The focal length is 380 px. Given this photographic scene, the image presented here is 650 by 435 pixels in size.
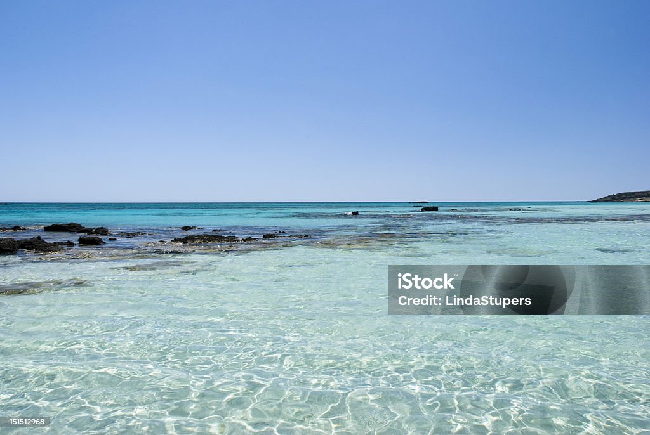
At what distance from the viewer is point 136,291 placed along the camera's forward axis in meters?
10.4

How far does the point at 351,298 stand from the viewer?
970 centimetres

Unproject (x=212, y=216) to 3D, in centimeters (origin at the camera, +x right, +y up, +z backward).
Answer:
(-2011, 17, -6781)

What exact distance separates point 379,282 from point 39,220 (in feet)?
189

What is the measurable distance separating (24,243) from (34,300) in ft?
45.3

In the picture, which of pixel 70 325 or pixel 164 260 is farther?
pixel 164 260

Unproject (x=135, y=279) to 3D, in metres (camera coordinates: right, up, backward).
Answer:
(-5.96, -1.97, -11.95)

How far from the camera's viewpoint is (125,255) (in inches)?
697

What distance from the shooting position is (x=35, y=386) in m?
5.12

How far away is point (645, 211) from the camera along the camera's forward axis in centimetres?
6888

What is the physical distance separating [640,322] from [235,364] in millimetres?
7844

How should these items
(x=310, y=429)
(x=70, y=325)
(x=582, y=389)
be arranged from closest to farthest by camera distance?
(x=310, y=429)
(x=582, y=389)
(x=70, y=325)

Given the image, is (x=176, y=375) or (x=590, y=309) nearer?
(x=176, y=375)

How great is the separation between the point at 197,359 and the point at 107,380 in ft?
4.09

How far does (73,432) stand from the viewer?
415cm

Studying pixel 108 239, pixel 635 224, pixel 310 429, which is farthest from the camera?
pixel 635 224

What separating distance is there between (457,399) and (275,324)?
3.91 m

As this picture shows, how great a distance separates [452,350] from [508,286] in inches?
218

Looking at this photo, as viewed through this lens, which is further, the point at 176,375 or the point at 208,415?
the point at 176,375

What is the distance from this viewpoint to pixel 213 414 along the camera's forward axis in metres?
4.55

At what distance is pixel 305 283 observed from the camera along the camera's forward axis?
455 inches

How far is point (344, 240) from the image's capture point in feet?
78.5

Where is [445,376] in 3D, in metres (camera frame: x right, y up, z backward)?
(1.71, -2.28, -5.41)
